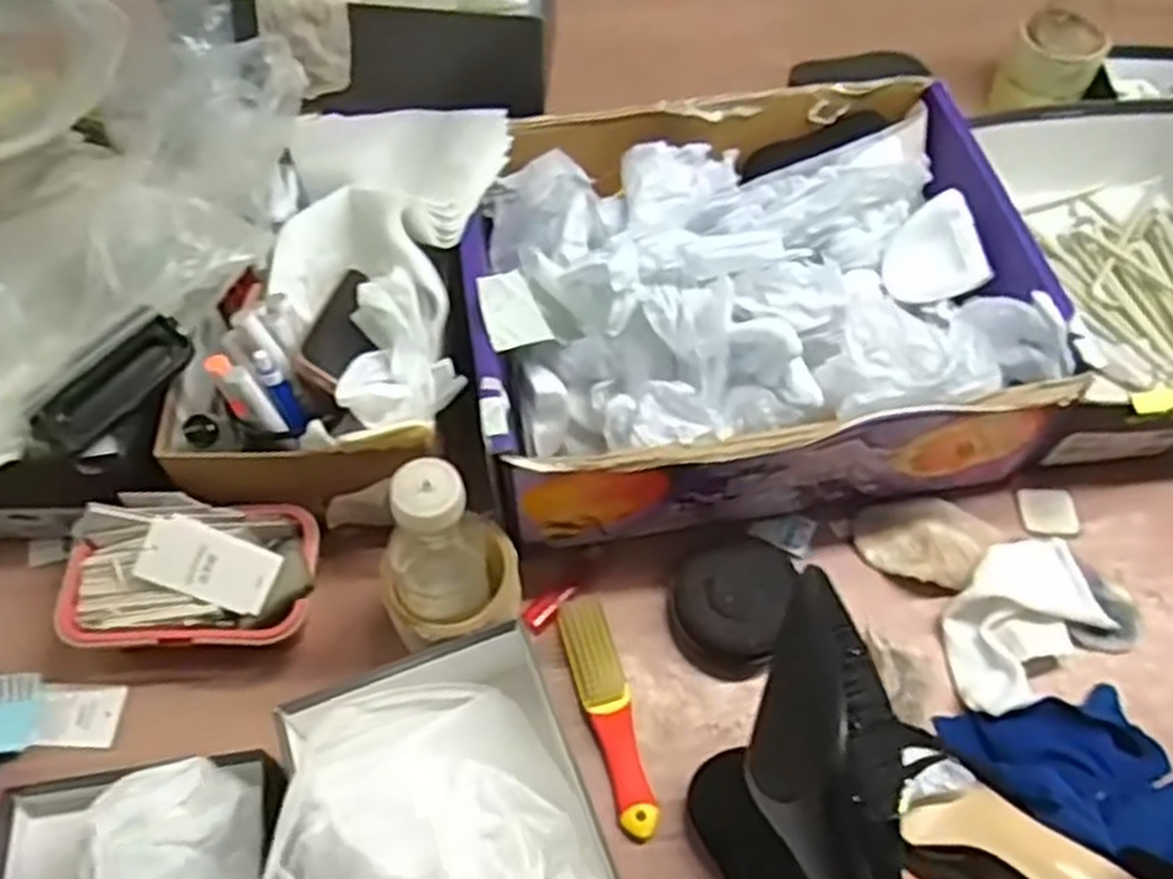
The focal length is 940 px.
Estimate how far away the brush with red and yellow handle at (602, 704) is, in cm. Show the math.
Edge pixels: (574, 598), (648, 839)
Real size: about 17.1 cm
Size in pixels = sqrt((648 - 574)^2 + (839 - 598)^2) = 252 px
Distance from the camera = focal length * real size / size in pixels = 940 * 17.1 / 252 = 63.8 cm
